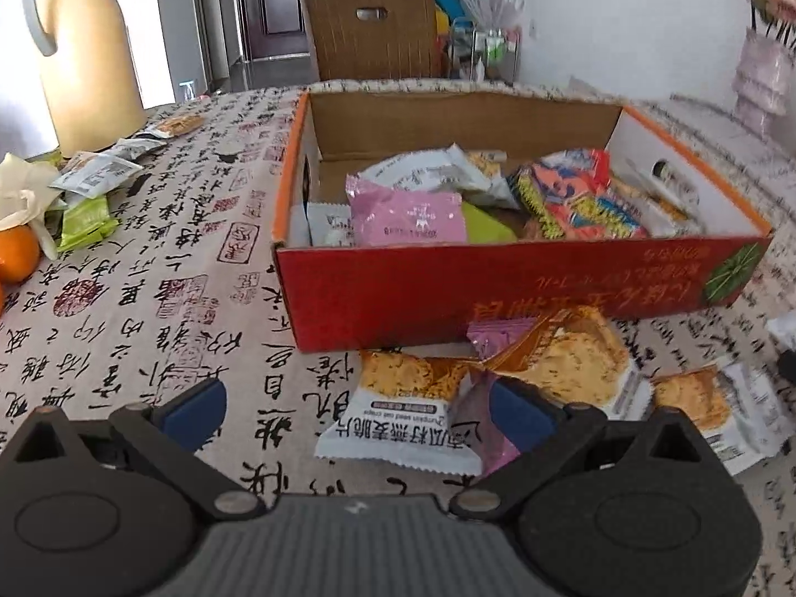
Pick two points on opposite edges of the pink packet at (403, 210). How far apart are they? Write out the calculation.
Real size ≈ 6.4 cm
Endpoints: (351, 210), (460, 210)
Size in the image = 460 - 351 = 109 px
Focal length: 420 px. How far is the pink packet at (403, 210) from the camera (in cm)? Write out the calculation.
Distance = focal length × real size / size in the image = 420 × 6.4 / 109 = 24.7 cm
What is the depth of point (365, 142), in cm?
37.2
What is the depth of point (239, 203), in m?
0.328
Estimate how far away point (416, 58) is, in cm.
107.8
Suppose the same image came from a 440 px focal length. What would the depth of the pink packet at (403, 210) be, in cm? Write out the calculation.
Distance = focal length × real size / size in the image = 440 × 6.4 / 109 = 25.8 cm
